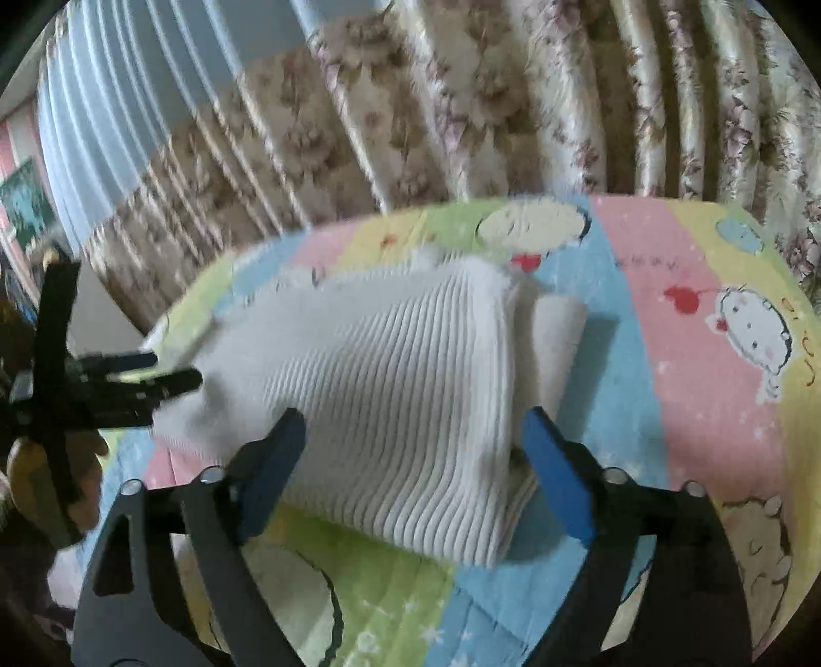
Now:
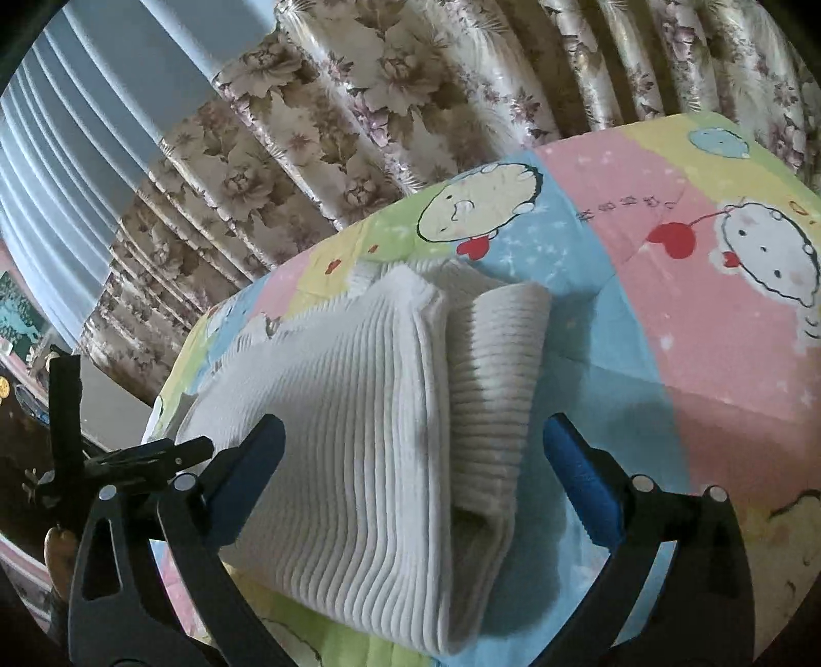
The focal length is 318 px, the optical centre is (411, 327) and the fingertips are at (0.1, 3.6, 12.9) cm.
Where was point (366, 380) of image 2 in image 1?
[434, 340]
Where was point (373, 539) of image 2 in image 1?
[430, 467]
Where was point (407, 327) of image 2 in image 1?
[484, 306]
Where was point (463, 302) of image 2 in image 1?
[526, 299]
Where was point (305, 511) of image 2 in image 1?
[352, 439]
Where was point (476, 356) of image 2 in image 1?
[533, 342]
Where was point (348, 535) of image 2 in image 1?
[403, 461]
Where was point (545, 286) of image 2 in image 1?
[586, 305]
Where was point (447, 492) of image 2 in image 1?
[506, 432]
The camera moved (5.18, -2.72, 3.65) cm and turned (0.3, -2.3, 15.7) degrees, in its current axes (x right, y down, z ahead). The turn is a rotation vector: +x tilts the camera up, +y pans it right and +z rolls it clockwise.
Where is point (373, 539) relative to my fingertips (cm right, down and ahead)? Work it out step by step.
Match in image 1: (430, 467)
Lens distortion: too large to triangulate
Estimated depth ≈ 11.4 cm
Right of the camera ≈ -1.6 cm
Down from the camera ≈ 9.1 cm
From the fingertips = (right, down, depth) − fingertips = (-1.6, 9.1, 11.4) − (0.1, 3.6, 12.9) = (-1.7, 5.5, -1.5) cm
Between the fingers? no
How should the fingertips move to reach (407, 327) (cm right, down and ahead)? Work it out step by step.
Match in image 1: (484, 306)
Lens distortion: small
With the camera's turn undone = (484, 306) rotated by (-0.3, 2.3, -15.7) degrees = (489, 287)
Shift in x = 489 − 407 = 82 px
Pixels from centre = 489 − 411 = 78 px
Depth = (focal length × move right − pixels from centre × move ahead) ÷ shift = (318 × 5.18 − 78 × 3.65) ÷ 82 = (1647.24 − 284.7) ÷ 82 = 1362.54 ÷ 82 = 16.6 cm
Right of the camera = (x − centre x) × depth ÷ focal length = (407 − 411) × 16.6 ÷ 318 = -0.2 cm
Down from the camera = (y − centre y) × depth ÷ focal length = (327 − 327) × 16.6 ÷ 318 = 0.0 cm
From the fingertips = (right, down, depth) − fingertips = (-0.2, 0.0, 16.6) − (0.1, 3.6, 12.9) = (-0.3, -3.6, 3.7) cm
Between the fingers? no
